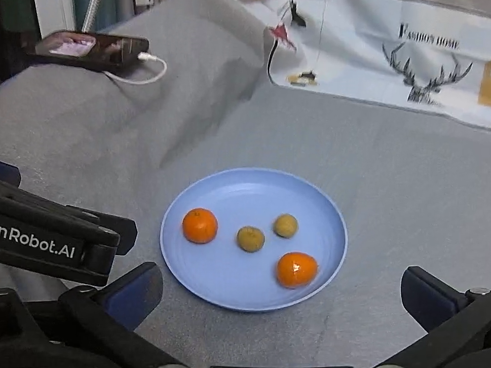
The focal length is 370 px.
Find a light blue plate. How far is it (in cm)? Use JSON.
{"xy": [237, 190], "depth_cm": 45.7}
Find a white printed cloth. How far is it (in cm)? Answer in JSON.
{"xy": [459, 67], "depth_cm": 67.0}
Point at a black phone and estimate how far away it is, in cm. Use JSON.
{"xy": [91, 50], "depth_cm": 39.5}
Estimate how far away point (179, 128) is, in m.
0.47
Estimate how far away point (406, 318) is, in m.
0.35
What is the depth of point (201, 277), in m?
0.37
